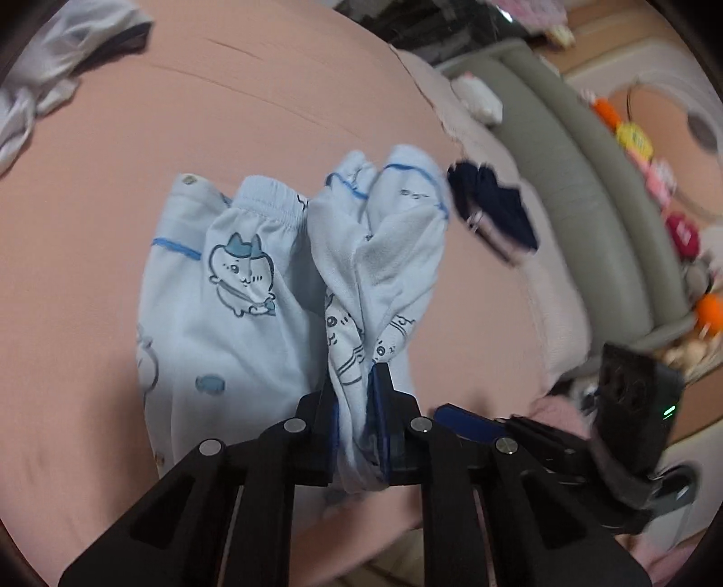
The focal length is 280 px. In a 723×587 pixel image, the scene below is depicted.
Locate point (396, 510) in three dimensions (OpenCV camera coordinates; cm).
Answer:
(2.6, 13.7, 14.4)

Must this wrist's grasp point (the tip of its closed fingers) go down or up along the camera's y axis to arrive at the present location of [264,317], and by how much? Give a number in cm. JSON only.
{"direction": "up", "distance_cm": 2.7}

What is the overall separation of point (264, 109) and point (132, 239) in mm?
164

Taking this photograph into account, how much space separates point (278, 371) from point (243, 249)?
2.39 inches

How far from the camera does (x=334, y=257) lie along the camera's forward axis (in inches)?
4.22

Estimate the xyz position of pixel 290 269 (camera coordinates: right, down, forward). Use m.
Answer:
(-0.033, -0.016, 0.136)

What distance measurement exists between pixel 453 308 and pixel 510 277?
0.283 m

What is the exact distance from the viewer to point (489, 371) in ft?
0.931

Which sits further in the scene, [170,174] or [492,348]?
[492,348]

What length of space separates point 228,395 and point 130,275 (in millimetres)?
71

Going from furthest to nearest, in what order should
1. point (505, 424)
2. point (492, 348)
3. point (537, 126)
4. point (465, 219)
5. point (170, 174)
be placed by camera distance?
point (537, 126), point (465, 219), point (492, 348), point (505, 424), point (170, 174)

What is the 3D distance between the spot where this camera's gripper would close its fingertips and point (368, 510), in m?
0.091

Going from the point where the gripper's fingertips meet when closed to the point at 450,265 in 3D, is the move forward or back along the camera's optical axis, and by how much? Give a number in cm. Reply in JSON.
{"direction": "forward", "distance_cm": 17.1}

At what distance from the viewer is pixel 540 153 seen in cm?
74.3

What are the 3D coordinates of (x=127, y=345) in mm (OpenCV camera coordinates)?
(-96, 19, 87)

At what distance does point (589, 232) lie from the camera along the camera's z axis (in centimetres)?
63.8

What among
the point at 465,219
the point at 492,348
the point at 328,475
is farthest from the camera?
the point at 465,219

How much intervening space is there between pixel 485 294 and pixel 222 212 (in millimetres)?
331

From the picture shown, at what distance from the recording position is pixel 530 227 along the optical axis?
433mm

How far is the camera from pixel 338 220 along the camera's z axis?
110mm

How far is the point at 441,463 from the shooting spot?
0.060 metres

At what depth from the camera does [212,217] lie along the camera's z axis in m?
0.125

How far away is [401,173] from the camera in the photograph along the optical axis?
0.134 metres

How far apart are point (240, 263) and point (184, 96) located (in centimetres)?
15.5

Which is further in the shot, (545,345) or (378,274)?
(545,345)

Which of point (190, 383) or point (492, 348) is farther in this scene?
point (492, 348)

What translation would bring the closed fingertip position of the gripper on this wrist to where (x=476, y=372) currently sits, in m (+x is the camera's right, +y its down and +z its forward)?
(0.124, 0.039, 0.134)
